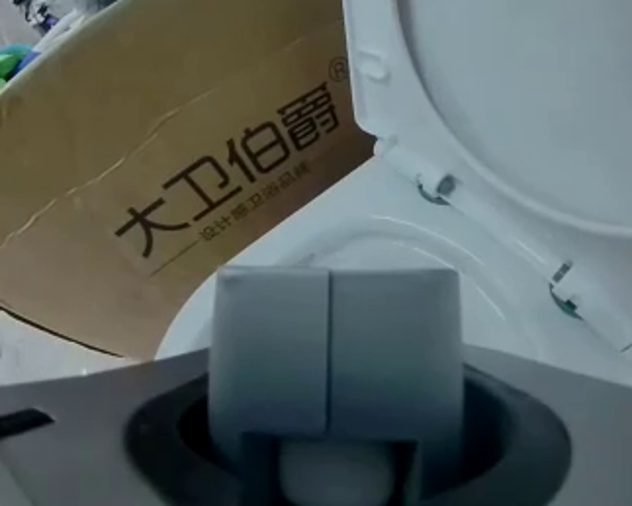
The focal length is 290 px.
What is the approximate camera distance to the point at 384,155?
29.3 cm

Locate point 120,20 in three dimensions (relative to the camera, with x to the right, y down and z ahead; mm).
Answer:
(-185, -195, 192)

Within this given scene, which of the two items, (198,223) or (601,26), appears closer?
(601,26)

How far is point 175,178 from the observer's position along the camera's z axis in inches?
13.41

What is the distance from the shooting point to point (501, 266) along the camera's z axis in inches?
9.36

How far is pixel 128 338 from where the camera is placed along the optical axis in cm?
48.6

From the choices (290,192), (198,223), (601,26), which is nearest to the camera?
(601,26)

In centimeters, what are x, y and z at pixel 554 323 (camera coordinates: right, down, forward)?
(19.1, 6.7, 20.1)

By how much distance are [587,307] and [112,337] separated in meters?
0.621

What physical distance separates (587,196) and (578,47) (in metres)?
0.085

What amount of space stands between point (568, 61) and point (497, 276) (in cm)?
18.9

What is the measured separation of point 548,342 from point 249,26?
41.2cm

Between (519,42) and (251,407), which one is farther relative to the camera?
(519,42)

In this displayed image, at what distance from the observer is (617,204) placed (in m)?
0.111

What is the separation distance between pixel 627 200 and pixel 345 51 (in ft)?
1.133

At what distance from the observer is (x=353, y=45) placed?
8.58 inches

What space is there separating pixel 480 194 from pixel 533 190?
0.067 meters

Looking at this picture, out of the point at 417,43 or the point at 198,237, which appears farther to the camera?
the point at 198,237

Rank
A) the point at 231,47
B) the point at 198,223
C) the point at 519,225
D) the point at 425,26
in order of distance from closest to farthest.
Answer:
1. the point at 425,26
2. the point at 519,225
3. the point at 231,47
4. the point at 198,223

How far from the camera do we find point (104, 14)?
0.182m

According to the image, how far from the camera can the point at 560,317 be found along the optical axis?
19.9cm

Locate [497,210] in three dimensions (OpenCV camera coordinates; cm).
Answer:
(15.5, -3.2, 22.2)

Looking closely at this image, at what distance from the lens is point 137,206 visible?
340 mm
